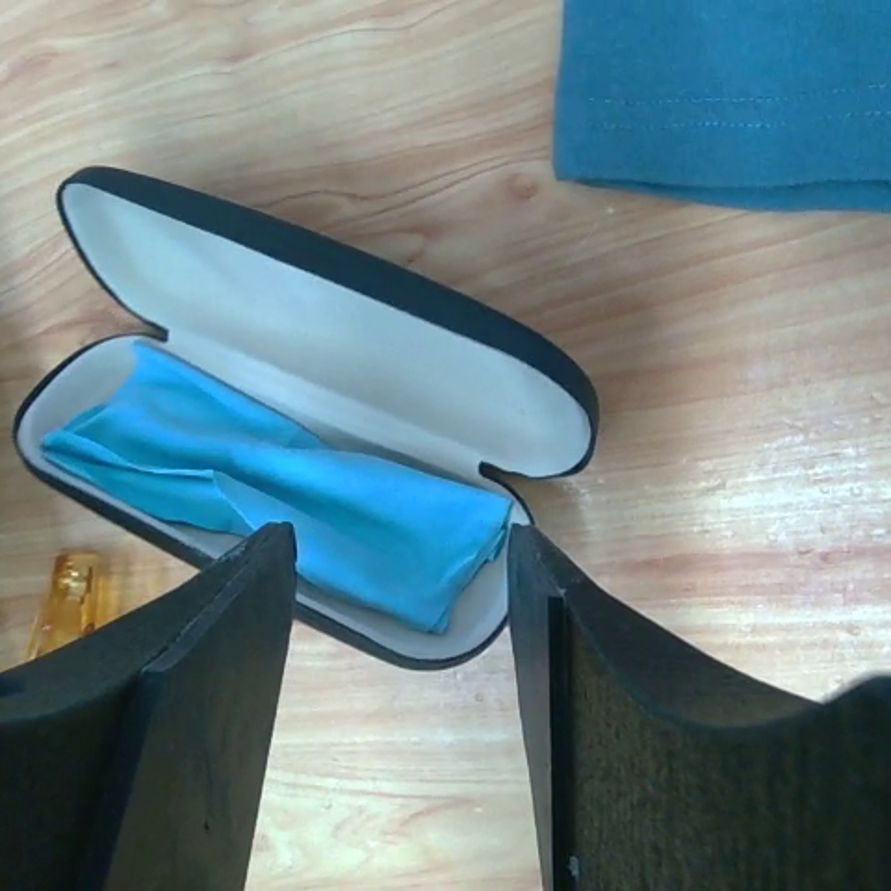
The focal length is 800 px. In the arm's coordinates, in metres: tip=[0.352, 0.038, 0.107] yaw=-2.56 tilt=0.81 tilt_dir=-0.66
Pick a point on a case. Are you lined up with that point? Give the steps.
Case: at (401, 370)
Going straight down, the gripper lands at: (504, 479)
Gap right in the image ≈ -0.027 m
Gap up in the image ≈ 0.031 m
Image right, in the arm's axes = (cos(yaw), sin(yaw)) = (cos(-2.56), sin(-2.56)) = (-0.836, -0.549)
Image up, in the arm's axes = (-sin(yaw), cos(yaw)) = (0.549, -0.836)
Move = gap right × image right + gap up × image up = -0.027 × (-0.836, -0.549) + 0.031 × (0.549, -0.836) = (0.040, -0.011) m
New position = tip + move = (0.352, 0.038) + (0.040, -0.011) = (0.392, 0.027) m
Distance to move = √(0.040² + (-0.011)²) = 0.041 m
Lined up (within 0.02 m)? 0.041 ≥ 0.02, so no
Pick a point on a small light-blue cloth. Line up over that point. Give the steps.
Small light-blue cloth: at (193, 453)
Going straight down, the gripper lands at: (504, 479)
Gap right in the image ≈ -0.085 m
Gap up in the image ≈ 0.007 m
Image right, in the arm's axes = (cos(yaw), sin(yaw)) = (cos(-2.56), sin(-2.56)) = (-0.836, -0.549)
Image up, in the arm's axes = (-sin(yaw), cos(yaw)) = (0.549, -0.836)
Move = gap right × image right + gap up × image up = -0.085 × (-0.836, -0.549) + 0.007 × (0.549, -0.836) = (0.075, 0.041) m
New position = tip + move = (0.352, 0.038) + (0.075, 0.041) = (0.427, 0.079) m
Distance to move = √(0.075² + 0.041²) = 0.085 m
Lined up before moving (within 0.02 m)? 0.085 ≥ 0.02, so no
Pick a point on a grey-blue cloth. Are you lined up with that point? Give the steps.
Grey-blue cloth: at (741, 103)
Going straight down, the gripper lands at: (504, 479)
Gap right in the image ≈ 0.060 m
Gap up in the image ≈ 0.096 m
Image right, in the arm's axes = (cos(yaw), sin(yaw)) = (cos(-2.56), sin(-2.56)) = (-0.836, -0.549)
Image up, in the arm's axes = (-sin(yaw), cos(yaw)) = (0.549, -0.836)
Move = gap right × image right + gap up × image up = 0.060 × (-0.836, -0.549) + 0.096 × (0.549, -0.836) = (0.003, -0.113) m
New position = tip + move = (0.352, 0.038) + (0.003, -0.113) = (0.355, -0.075) m
Distance to move = √(0.003² + (-0.113)²) = 0.113 m
Lined up (within 0.02 m)? 0.113 ≥ 0.02, so no
